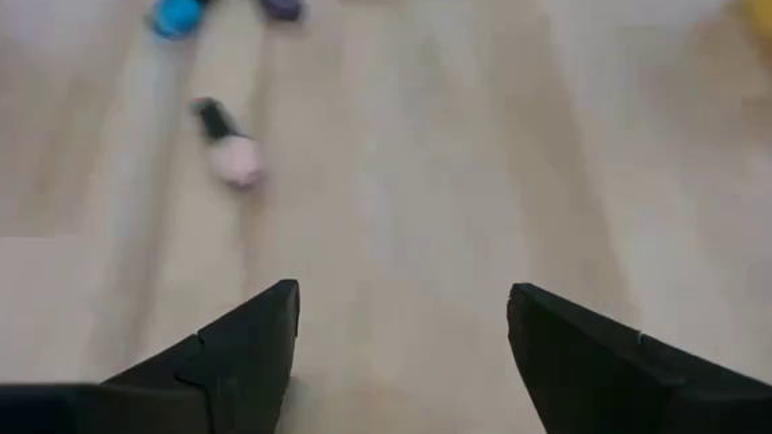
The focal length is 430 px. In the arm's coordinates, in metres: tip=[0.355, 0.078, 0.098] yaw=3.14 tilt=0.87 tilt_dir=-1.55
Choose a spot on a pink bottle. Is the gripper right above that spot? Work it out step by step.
Pink bottle: at (228, 153)
Spot straight below the gripper: (386, 369)
Error right in the picture ~ -0.082 m
Error up in the picture ~ 0.106 m
Picture right, in the arm's axes = (cos(yaw), sin(yaw)) = (cos(3.14), sin(3.14)) = (-1.000, 0.002)
Picture up, in the arm's axes = (-sin(yaw), cos(yaw)) = (-0.002, -1.000)
Move = error right * picture right + error up * picture up = -0.082 * (-1.000, 0.002) + 0.106 * (-0.002, -1.000) = (0.082, -0.106) m
New position = tip + move = (0.355, 0.078) + (0.082, -0.106) = (0.437, -0.028) m
Length of the move = sqrt(0.082**2 + (-0.106)**2) = 0.134 m
Lined up (within 0.02 m)? 0.134 >= 0.02, so no
